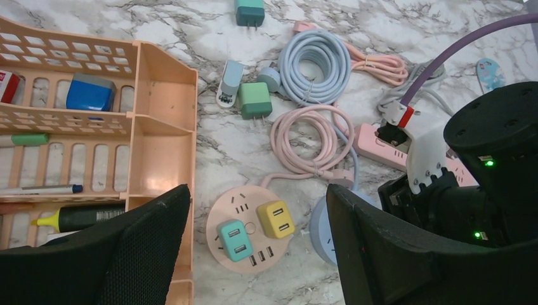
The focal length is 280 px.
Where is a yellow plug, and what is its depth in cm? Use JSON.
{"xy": [276, 219], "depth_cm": 30.6}
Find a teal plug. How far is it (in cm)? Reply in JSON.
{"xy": [232, 238], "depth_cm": 28.9}
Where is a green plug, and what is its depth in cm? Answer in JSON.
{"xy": [255, 102], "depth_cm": 38.1}
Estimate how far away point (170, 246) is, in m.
0.119
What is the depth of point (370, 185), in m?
0.439
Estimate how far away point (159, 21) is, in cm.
39.3
